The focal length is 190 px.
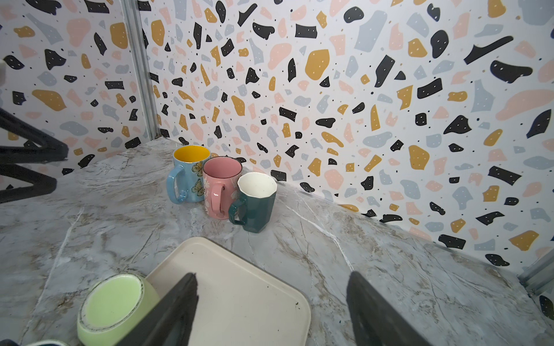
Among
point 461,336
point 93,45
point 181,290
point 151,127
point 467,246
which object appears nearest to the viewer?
point 181,290

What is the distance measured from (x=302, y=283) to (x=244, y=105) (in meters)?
0.47

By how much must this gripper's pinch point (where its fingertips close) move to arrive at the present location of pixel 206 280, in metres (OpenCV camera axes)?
(-0.117, 0.132, 0.253)

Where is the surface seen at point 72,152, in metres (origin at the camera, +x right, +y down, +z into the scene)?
(-0.591, -0.051, 0.572)

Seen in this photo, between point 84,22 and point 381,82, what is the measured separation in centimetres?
77.1

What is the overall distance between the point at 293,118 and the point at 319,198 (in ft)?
0.79

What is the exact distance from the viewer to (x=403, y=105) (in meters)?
0.44

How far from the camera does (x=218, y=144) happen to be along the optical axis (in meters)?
0.70

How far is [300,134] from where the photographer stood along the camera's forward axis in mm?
565

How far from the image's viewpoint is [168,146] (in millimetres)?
704

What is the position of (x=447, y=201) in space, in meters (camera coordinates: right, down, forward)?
(0.436, 0.070, 0.482)

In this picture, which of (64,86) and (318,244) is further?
(64,86)

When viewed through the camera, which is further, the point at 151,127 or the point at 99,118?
the point at 151,127

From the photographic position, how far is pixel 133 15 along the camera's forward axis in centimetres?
58.6

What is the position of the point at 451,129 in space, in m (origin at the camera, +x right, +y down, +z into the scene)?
(0.390, -0.085, 0.423)

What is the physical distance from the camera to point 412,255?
1.519ft

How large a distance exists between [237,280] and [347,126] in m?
0.42

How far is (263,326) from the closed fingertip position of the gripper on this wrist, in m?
0.27

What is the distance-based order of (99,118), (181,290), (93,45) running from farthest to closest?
1. (99,118)
2. (93,45)
3. (181,290)

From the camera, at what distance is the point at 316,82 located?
19.37 inches

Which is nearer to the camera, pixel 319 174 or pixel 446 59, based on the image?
pixel 446 59

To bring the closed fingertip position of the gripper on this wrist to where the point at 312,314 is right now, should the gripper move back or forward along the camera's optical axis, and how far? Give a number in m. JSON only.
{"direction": "forward", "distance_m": 0.235}

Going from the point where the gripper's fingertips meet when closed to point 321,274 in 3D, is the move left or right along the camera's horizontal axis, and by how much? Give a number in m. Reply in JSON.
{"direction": "right", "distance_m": 0.099}

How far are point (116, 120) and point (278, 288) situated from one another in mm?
713

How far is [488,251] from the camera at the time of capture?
0.49 metres

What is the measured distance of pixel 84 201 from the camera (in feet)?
1.49

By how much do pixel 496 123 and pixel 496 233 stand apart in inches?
10.18
